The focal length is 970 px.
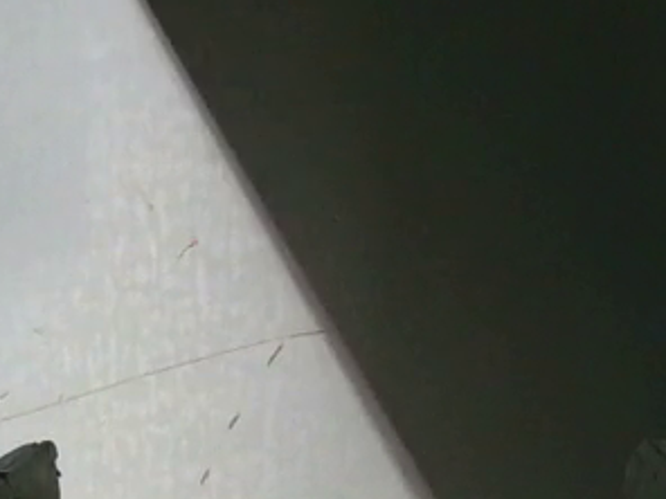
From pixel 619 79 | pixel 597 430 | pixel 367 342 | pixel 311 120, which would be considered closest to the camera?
pixel 311 120

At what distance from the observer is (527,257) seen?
280 mm

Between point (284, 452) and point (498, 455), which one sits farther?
point (498, 455)

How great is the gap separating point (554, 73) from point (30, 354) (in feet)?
0.512

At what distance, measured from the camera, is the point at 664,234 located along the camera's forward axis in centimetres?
31.2

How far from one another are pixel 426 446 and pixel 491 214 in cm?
6.9

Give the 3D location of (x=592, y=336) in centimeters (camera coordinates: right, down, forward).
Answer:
(8.2, 2.8, 30.5)

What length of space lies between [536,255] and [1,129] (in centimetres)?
15.5

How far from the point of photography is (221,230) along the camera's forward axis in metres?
0.223

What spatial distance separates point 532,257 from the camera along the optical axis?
0.920 ft

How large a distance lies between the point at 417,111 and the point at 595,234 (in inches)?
3.21

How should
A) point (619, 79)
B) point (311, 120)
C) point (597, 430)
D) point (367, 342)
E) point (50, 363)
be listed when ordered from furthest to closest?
point (597, 430), point (619, 79), point (367, 342), point (311, 120), point (50, 363)

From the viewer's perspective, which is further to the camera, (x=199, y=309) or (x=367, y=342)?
(x=367, y=342)

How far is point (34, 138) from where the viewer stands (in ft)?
0.640

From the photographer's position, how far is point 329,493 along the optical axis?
260 mm

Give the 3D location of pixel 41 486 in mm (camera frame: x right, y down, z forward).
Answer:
(-42, 34, 138)

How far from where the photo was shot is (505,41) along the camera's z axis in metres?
0.256

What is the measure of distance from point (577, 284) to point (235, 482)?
12.2 cm

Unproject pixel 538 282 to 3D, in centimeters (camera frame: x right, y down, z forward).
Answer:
(6.1, 1.0, 28.4)

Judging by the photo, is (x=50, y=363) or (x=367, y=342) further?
(x=367, y=342)

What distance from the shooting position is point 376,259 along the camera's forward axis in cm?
24.9

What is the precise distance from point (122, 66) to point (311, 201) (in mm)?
56

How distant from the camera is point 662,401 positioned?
1.095 ft
